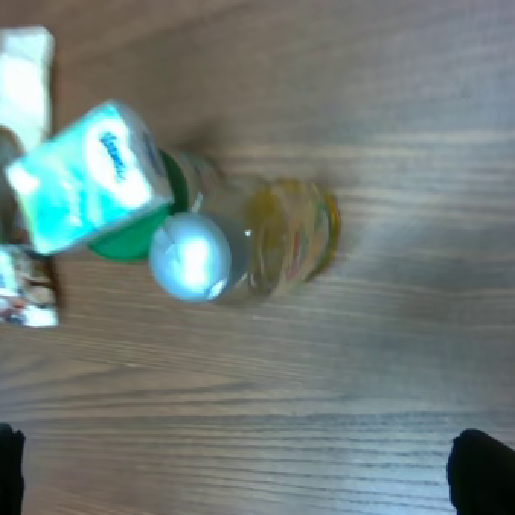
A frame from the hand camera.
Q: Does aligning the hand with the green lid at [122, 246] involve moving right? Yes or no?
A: No.
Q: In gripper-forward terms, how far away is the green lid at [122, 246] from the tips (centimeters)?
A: 17.7 centimeters.
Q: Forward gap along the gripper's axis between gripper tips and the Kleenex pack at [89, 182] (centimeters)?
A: 16.4 centimeters.
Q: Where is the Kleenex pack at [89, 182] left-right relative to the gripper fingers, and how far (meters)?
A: 0.078 meters to the left.
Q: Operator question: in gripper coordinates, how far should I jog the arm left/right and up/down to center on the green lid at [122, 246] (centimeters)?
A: 6.9 centimeters to the left; 2.7 centimeters down.
